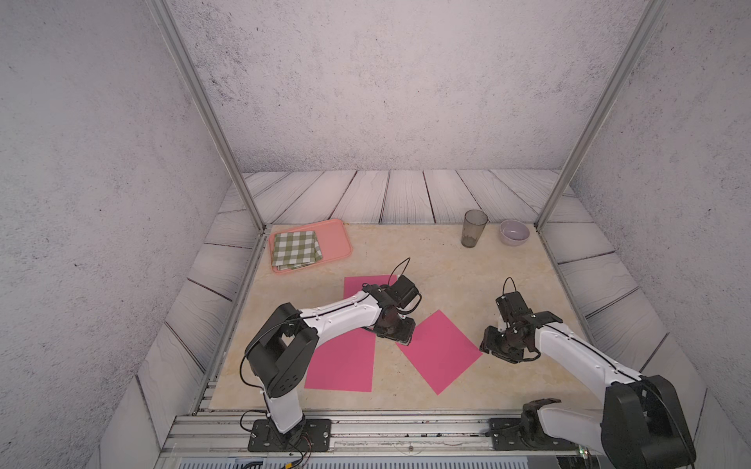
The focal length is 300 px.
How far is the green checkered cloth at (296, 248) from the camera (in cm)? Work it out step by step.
Edge pixels: (274, 253), (318, 244)
Real size ≈ 17.3 cm
Size in the image = √((318 - 274)² + (253 - 244)²) = 45 px
Depth = focal length × real size / size in the image = 300 × 17.3 / 45 = 115.3 cm
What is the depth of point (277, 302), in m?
1.015
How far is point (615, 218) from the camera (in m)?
0.875
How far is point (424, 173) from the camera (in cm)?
110.0
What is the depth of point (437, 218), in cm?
126.3
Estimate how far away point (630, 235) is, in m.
0.818
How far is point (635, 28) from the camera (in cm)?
75.9
